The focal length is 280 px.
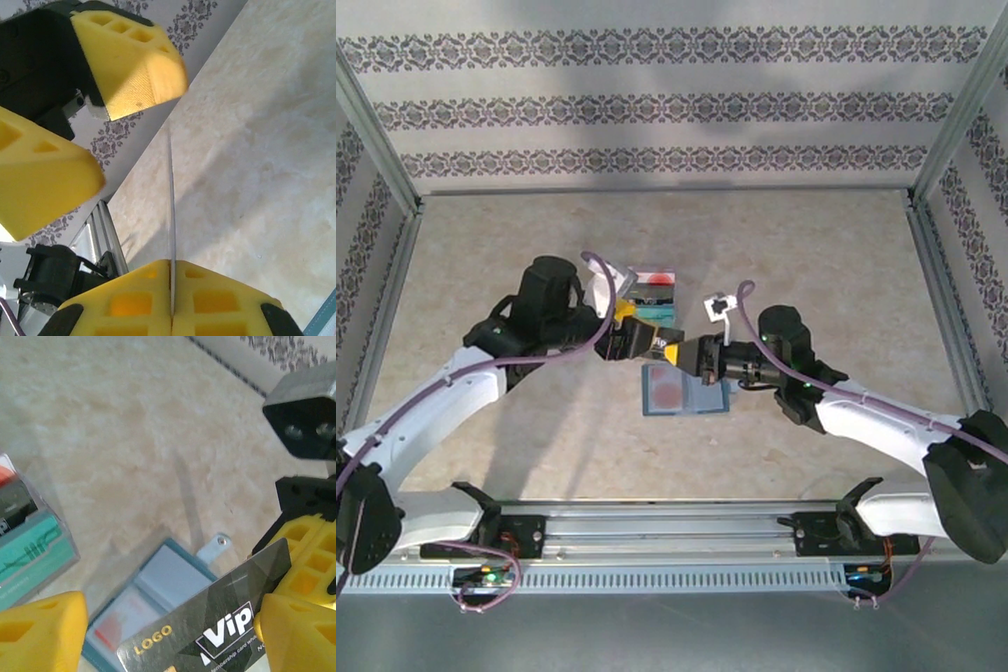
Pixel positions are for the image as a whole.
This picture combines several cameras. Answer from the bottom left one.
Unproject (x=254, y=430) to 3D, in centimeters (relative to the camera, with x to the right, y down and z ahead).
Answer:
(16.9, -14.4, 53.4)

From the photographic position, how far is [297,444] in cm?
14.2

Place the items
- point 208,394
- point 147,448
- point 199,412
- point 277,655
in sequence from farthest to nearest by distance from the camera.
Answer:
point 208,394 > point 199,412 > point 147,448 > point 277,655

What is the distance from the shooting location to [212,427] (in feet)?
1.64

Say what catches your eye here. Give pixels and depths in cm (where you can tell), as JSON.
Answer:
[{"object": "clear box", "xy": [15, 546]}, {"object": "teal-green card", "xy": [15, 564], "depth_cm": 25.1}, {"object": "dark card", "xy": [211, 633], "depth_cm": 11.1}, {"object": "table", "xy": [127, 420], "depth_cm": 44.0}]

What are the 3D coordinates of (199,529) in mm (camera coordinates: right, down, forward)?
(43, 34, 375)

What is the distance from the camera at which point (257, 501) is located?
1.429ft

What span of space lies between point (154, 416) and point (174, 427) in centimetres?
3.8

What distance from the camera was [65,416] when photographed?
0.41 m

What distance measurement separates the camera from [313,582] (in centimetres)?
11.8

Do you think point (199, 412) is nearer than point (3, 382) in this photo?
No

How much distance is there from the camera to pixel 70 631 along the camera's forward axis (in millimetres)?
78

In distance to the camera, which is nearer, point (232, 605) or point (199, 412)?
point (232, 605)

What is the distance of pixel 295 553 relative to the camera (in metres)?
0.13

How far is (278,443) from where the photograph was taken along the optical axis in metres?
0.54

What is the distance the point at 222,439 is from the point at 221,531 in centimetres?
18.6

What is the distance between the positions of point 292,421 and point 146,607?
232mm

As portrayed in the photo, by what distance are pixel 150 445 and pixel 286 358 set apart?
0.41 m
